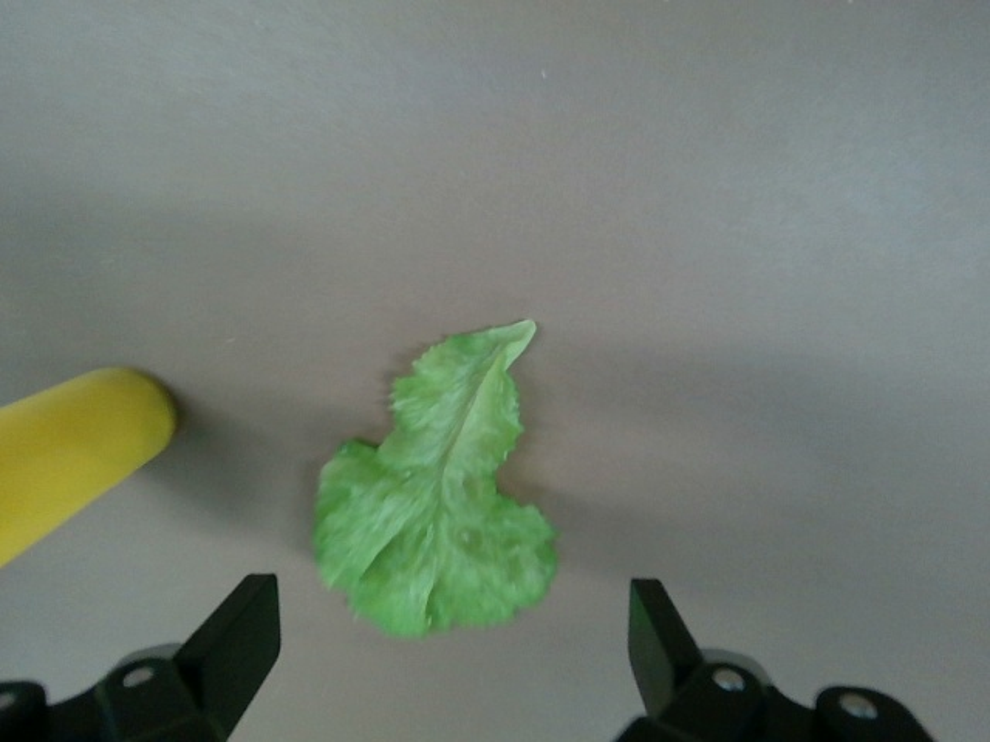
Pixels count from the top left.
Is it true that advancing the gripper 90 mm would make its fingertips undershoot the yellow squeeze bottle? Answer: nope
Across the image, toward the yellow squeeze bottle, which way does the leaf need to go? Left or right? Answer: left
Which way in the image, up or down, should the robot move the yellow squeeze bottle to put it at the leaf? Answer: down
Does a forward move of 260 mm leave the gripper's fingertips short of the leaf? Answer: nope
